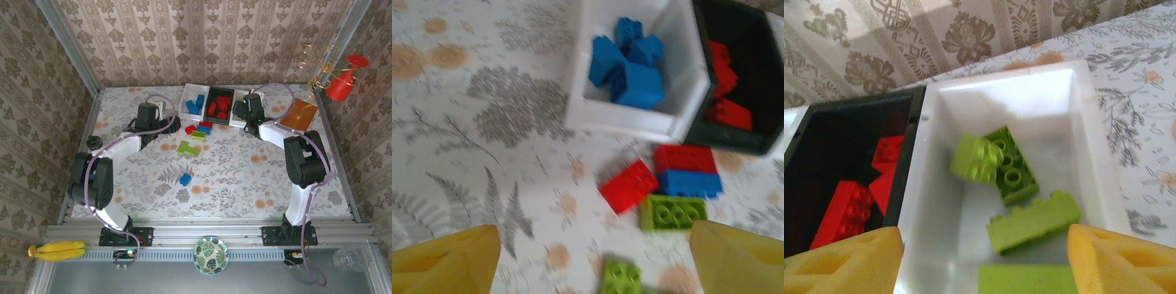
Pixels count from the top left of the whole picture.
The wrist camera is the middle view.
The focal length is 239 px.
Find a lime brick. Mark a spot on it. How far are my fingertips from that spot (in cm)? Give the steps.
Where the fingertips would meet: pixel (594, 234), depth: about 9.4 cm
Lime brick: pixel (672, 212), depth: about 22.1 cm
Forward = object depth - fingertip depth = 22.1 - 9.4 = 12.7 cm
Right of the fingertips: about 7.5 cm
Down from the fingertips: about 2.6 cm
Straight-line distance = sqrt(forward^2 + right^2 + down^2) = sqrt(12.7^2 + 7.5^2 + 2.6^2) = 15.0 cm
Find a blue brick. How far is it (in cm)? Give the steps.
Location: (690, 184)
Edge pixels: (688, 196), (691, 171)
Span in the image = sqrt((691 - 688)^2 + (196 - 171)^2) = 25 px
Physical span: about 2.3 cm
Distance from the camera = focal length * physical span / span in the image = 239 * 2.3 / 25 = 22.0 cm
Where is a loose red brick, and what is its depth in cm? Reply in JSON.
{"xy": [629, 185], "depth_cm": 21.7}
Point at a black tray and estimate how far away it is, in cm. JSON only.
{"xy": [735, 139], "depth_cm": 25.4}
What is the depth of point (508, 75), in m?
0.243
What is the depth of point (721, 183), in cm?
23.7
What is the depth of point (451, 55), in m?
0.232
